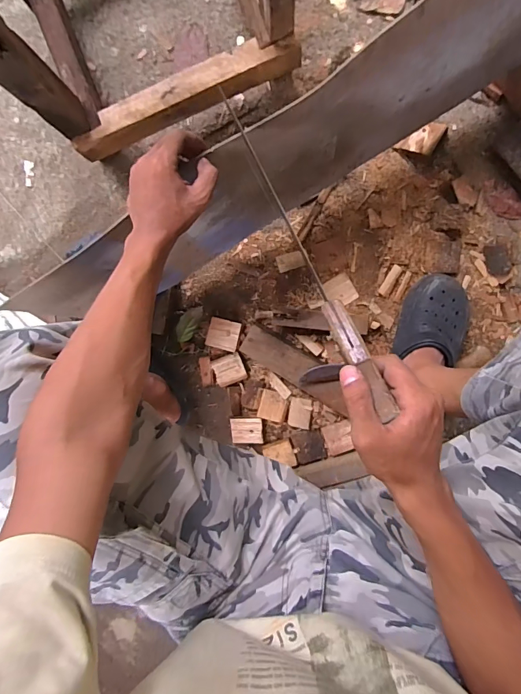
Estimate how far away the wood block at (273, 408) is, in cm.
81.3
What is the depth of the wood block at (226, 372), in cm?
82.1
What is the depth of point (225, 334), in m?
0.79
